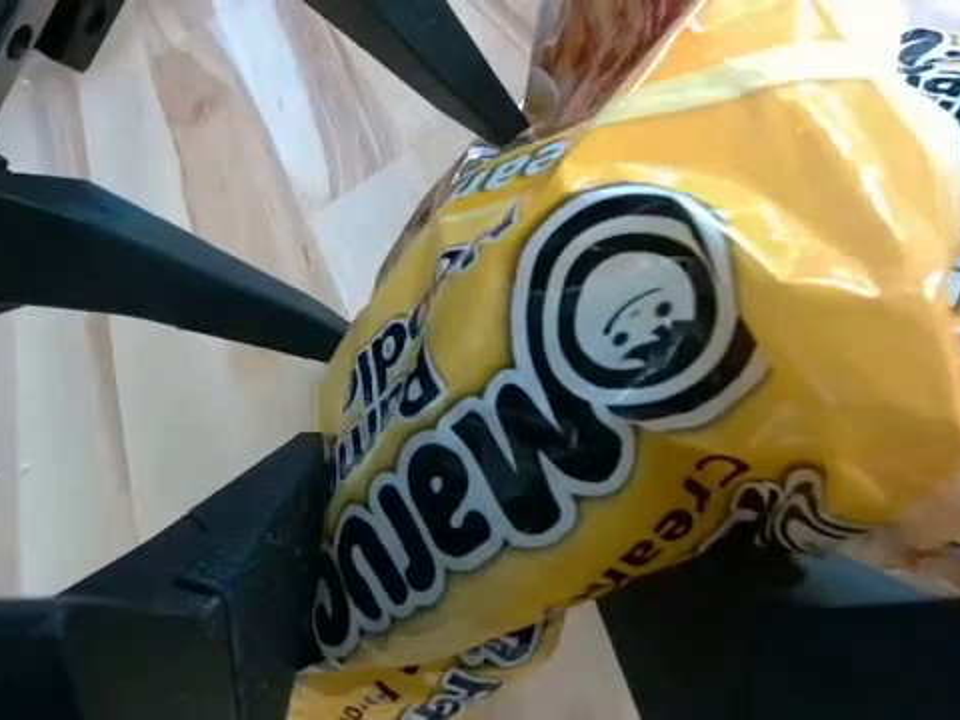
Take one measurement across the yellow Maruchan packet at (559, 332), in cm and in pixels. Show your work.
True size ~ 7.9 cm
Endpoints: (326, 437), (958, 155)
Size in the image = sqrt((958 - 326)**2 + (437 - 155)**2) = 692 px
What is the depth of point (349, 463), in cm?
8.8
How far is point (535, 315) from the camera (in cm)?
6.4
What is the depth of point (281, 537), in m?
0.078
